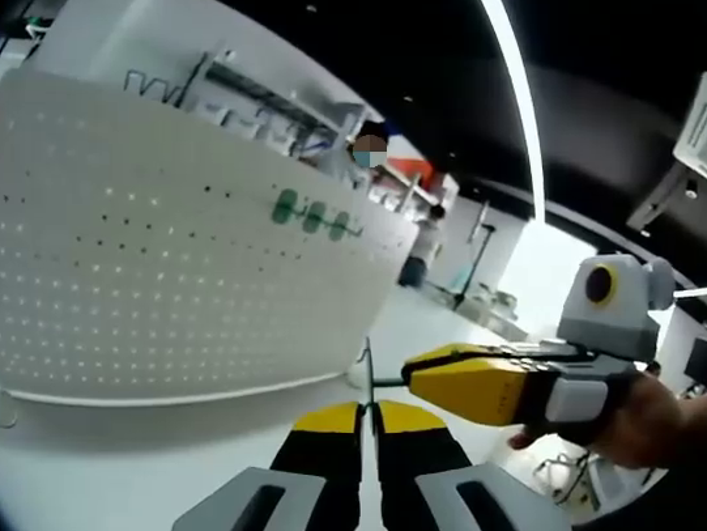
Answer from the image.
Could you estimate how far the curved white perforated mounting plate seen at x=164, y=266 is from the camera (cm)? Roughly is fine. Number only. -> 25
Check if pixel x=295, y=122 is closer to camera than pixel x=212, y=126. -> Nope.
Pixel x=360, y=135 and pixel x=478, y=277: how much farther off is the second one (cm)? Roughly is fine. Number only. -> 352
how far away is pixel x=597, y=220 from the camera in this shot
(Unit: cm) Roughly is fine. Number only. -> 337
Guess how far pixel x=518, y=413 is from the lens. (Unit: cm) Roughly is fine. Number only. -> 9
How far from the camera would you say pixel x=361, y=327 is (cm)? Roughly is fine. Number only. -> 58
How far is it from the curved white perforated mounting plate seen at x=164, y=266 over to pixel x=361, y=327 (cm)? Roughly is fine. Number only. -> 41
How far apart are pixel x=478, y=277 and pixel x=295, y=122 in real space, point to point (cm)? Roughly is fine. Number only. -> 428
